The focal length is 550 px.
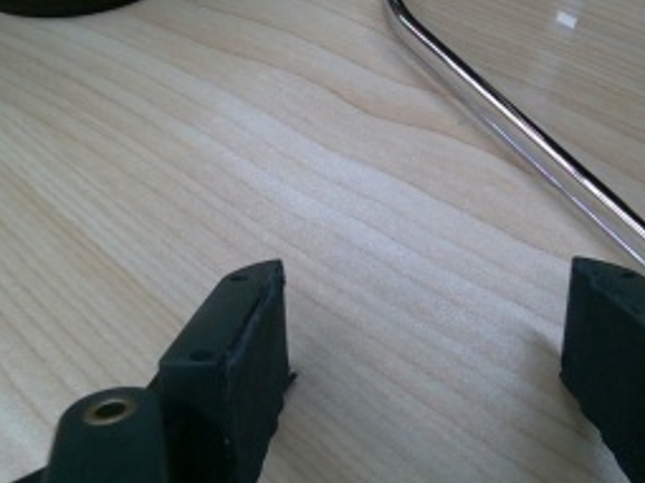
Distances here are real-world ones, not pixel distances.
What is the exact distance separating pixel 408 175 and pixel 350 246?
2.4 centimetres

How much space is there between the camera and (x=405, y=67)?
0.499 feet

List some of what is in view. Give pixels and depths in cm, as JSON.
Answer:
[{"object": "pale wood-grain table", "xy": [102, 147], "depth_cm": 14.4}]

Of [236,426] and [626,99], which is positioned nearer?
[236,426]

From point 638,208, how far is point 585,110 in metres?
0.033

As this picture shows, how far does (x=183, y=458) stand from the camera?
66 millimetres

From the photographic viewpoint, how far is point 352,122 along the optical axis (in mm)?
142

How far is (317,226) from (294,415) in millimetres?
43

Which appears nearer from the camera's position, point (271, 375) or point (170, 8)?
point (271, 375)

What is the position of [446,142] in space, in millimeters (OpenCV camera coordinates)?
(31, -25, 135)

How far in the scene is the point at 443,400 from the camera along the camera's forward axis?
3.96 inches

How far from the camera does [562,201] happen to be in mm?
123

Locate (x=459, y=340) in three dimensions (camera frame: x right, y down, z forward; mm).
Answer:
(27, 20, 107)

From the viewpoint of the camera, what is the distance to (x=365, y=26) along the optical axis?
0.163m

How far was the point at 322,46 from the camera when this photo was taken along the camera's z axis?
160 millimetres

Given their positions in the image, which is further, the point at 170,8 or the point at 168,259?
the point at 170,8

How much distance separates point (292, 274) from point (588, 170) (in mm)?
73

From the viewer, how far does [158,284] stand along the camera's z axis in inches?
4.75
